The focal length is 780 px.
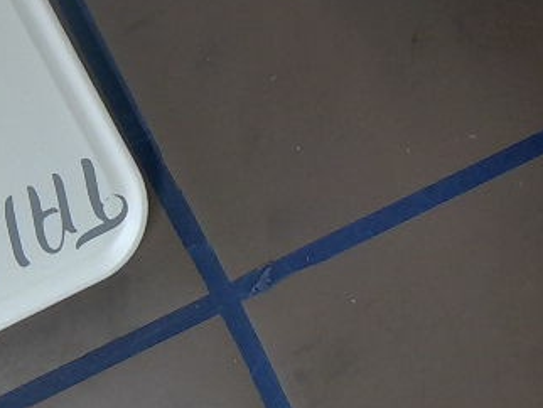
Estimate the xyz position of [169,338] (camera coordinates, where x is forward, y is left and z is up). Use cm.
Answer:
(34.7, 4.4, -5.9)

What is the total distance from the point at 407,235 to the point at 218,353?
9.9 centimetres

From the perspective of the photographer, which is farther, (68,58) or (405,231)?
(405,231)

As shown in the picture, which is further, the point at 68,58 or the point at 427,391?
the point at 427,391

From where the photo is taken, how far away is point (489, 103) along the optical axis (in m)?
0.344

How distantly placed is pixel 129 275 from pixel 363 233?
104 millimetres

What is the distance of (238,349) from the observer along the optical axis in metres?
0.349

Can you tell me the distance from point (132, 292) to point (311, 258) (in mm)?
79

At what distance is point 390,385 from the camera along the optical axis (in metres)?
0.355

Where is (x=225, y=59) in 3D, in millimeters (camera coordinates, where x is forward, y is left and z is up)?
(336, 19, 61)

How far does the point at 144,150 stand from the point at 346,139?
8.7cm

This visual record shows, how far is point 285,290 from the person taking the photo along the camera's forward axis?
34.8cm

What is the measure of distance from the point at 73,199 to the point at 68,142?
0.94 inches

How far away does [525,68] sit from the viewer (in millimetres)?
343

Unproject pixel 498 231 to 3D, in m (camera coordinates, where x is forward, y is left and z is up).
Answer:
(0.350, -0.103, -0.013)

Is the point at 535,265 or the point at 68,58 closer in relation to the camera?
the point at 68,58

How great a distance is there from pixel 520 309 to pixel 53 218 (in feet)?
0.693

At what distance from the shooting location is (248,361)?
0.350 meters

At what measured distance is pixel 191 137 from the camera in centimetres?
33.8

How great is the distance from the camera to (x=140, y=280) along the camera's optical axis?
34.4 centimetres

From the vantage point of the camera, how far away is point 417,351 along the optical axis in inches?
13.94
